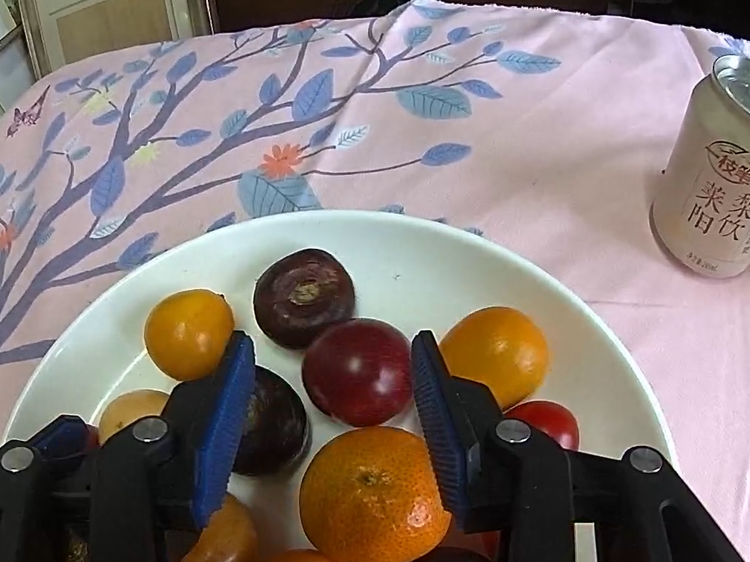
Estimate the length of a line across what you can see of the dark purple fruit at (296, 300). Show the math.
Actual size ~ 4.1 cm
Edge pixels: (259, 325), (344, 269)
Size in pixels = sqrt((344 - 259)**2 + (325 - 269)**2) = 102 px
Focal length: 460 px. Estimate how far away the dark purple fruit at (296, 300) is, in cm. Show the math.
Depth = focal length * actual size / size in pixels = 460 * 4.1 / 102 = 18.5 cm
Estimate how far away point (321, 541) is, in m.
0.110
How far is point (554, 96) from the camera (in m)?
0.260
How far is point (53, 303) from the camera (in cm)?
23.3
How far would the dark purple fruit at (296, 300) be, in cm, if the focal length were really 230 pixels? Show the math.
Depth = focal length * actual size / size in pixels = 230 * 4.1 / 102 = 9.2 cm
